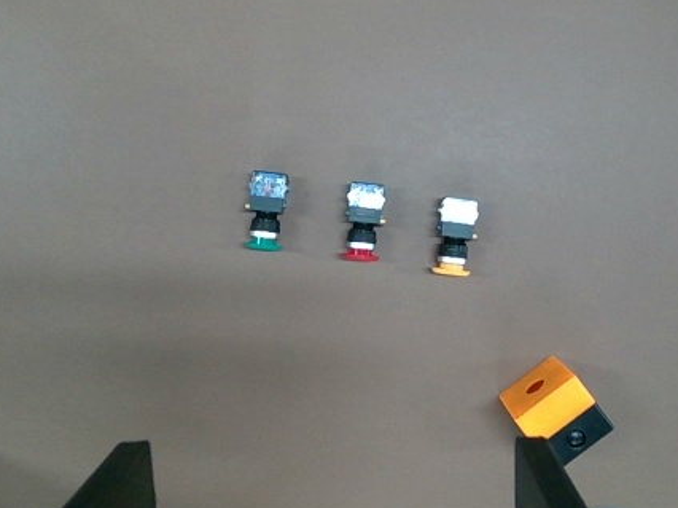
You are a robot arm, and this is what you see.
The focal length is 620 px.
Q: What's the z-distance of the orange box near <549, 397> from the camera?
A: about 22.6 in
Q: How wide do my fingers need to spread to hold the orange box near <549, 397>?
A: about 2.8 in
